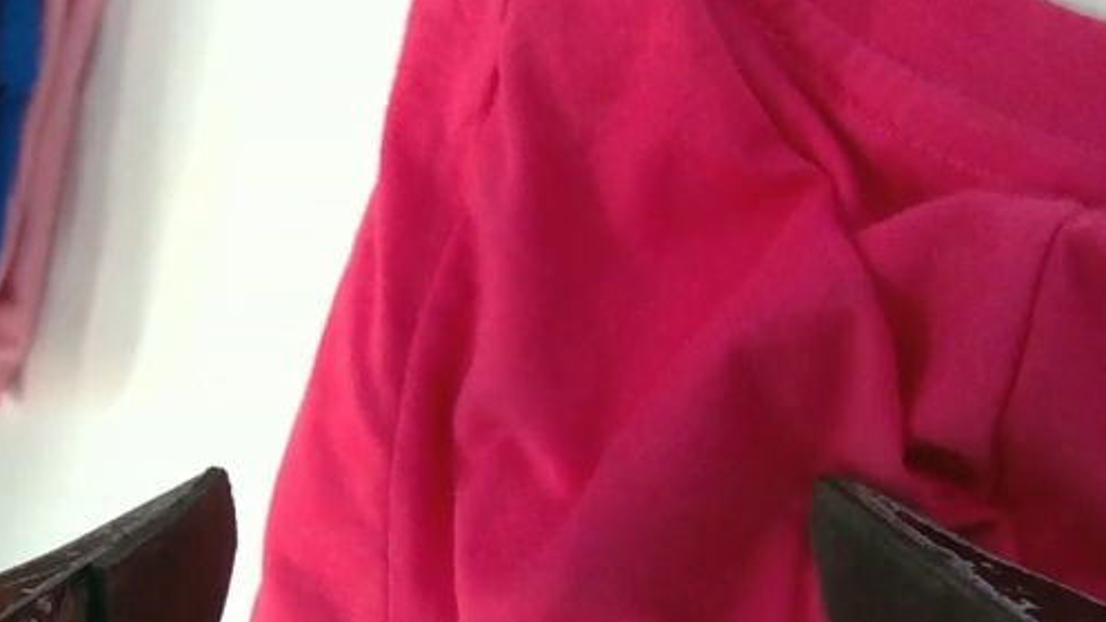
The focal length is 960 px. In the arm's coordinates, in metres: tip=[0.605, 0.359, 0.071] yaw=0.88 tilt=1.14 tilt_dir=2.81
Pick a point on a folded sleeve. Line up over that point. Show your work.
Folded sleeve: pixel (940, 329)
Where the gripper would land: (573, 493)
Error right in the image ≈ 0.057 m
Error up in the image ≈ 0.022 m
Image right, in the arm's axes = (cos(yaw), sin(yaw)) = (cos(0.88), sin(0.88)) = (0.637, 0.771)
Image up, in the arm's axes = (-sin(yaw), cos(yaw)) = (-0.771, 0.637)
Move = error right * image right + error up * image up = 0.057 * (0.637, 0.771) + 0.022 * (-0.771, 0.637) = (0.019, 0.058) m
Target = tip + move = (0.605, 0.359) + (0.019, 0.058) = (0.624, 0.417) m
Distance to move = sqrt(0.019^2 + 0.058^2) = 0.061 m
Already lined up (within 0.02 m)? 0.061 >= 0.02, so no
